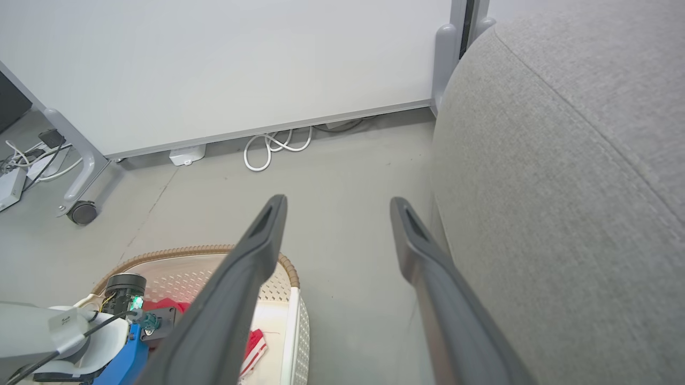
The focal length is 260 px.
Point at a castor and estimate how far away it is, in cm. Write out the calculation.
Position in the image: (83, 212)
Edges: (74, 223), (92, 201)
Size in the image = √((92 − 74)² + (223 − 201)²) = 28 px
Physical size ≈ 6.7 cm
Distance = focal length × physical size / size in the image = 260 × 6.7 / 28 = 62.2 cm
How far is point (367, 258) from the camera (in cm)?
47.5
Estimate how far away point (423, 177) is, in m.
0.579
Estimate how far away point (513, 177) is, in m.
0.180
